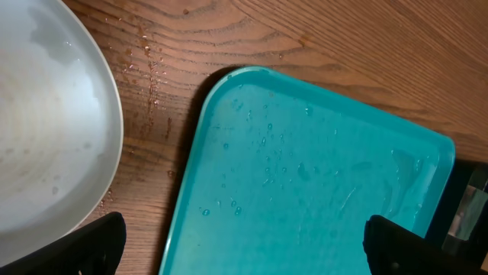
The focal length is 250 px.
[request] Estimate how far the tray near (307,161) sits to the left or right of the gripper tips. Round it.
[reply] 0.07 meters right
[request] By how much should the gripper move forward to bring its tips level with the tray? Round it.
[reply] 0.16 meters
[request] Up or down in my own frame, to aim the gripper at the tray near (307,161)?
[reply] down
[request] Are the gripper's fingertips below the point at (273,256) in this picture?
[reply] no
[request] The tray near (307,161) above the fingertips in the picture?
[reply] yes
